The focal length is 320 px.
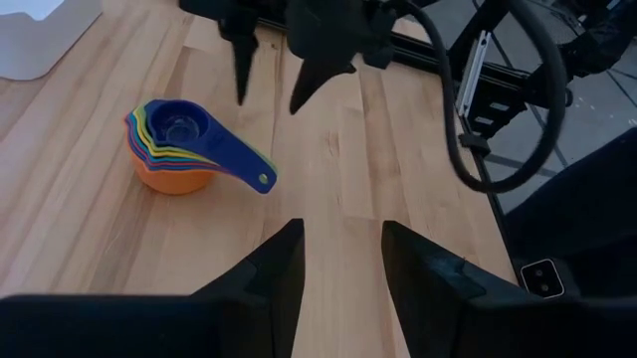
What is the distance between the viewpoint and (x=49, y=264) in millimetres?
263

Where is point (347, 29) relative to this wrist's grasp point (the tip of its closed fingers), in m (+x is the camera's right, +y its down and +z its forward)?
(0.007, -0.117, 0.095)

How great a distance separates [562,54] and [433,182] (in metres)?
0.453

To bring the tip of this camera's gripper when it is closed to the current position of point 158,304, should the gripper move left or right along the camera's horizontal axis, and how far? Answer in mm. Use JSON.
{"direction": "left", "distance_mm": 28}

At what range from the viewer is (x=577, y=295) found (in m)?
0.361

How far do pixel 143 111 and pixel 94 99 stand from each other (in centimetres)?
12.2

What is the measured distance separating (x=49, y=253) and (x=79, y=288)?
4.2cm

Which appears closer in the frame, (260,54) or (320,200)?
(320,200)

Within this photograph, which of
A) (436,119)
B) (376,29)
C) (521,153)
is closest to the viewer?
(376,29)

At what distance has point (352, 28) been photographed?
205 mm

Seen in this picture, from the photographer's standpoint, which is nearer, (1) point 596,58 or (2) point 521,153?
(1) point 596,58

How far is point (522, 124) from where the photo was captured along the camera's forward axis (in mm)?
2464

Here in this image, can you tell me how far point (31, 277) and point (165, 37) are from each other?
0.345 meters

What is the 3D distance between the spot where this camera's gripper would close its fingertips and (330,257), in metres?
0.249

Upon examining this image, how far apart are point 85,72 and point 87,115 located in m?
0.070

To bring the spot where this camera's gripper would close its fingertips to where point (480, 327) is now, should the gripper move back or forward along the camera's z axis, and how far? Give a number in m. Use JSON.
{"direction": "back", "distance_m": 0.054}

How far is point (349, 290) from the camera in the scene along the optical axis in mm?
337

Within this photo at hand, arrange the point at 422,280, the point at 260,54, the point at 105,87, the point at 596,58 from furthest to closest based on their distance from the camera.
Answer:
1. the point at 596,58
2. the point at 260,54
3. the point at 105,87
4. the point at 422,280

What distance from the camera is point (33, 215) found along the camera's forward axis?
0.914ft

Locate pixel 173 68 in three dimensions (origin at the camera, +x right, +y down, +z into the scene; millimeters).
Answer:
(-196, -152, 426)

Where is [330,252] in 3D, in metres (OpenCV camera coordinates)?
(0.011, 0.076, 0.354)

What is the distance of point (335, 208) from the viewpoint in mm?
388

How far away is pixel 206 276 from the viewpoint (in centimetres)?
29.8

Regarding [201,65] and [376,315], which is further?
[201,65]

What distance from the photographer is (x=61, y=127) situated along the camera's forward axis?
1.083 feet

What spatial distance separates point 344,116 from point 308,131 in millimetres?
74

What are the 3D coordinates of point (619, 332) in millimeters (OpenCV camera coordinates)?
(34, 17, 36)
